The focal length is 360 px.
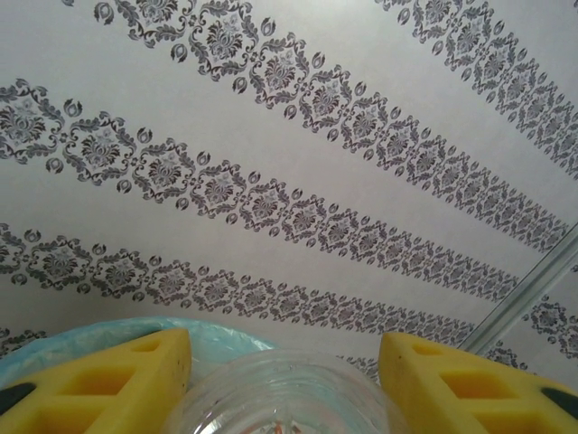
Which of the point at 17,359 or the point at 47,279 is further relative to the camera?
the point at 47,279

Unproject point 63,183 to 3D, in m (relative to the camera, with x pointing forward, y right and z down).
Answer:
(0.322, -0.201, -0.033)

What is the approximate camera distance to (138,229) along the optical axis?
0.374 meters

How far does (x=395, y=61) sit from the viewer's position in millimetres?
374

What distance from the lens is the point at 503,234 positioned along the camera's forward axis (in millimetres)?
623

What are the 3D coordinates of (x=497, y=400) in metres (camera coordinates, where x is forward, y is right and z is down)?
(0.060, 0.037, 0.031)

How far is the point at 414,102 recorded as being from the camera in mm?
411

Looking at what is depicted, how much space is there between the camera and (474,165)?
504 millimetres

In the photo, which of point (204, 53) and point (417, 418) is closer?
point (417, 418)

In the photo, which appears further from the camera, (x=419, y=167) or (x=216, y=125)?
(x=419, y=167)

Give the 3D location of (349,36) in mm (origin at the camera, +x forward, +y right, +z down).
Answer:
(343, 65, -178)

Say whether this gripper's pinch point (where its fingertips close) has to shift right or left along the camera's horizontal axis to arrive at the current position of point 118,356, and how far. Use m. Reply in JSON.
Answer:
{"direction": "left", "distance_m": 0.036}

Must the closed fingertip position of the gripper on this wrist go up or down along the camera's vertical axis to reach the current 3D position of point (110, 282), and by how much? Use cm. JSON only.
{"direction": "down", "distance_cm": 3.6}

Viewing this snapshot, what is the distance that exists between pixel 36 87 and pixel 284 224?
0.915 ft

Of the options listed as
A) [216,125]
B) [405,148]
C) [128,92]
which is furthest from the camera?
[405,148]

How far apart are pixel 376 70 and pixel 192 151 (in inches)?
8.22

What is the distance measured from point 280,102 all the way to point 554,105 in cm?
41.1

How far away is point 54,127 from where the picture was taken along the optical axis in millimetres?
296

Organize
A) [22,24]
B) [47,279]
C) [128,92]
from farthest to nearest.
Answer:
[47,279] → [128,92] → [22,24]

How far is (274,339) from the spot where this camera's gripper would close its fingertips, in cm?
48.6

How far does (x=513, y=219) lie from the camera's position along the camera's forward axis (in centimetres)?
60.9

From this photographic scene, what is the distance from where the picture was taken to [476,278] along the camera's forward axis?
67.0cm

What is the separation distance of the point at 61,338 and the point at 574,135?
70.0 cm

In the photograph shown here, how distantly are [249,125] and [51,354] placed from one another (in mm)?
255

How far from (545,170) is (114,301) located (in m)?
0.663

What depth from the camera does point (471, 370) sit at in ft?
0.238

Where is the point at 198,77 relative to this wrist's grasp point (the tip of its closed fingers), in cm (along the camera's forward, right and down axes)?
(22.1, -7.6, -16.1)
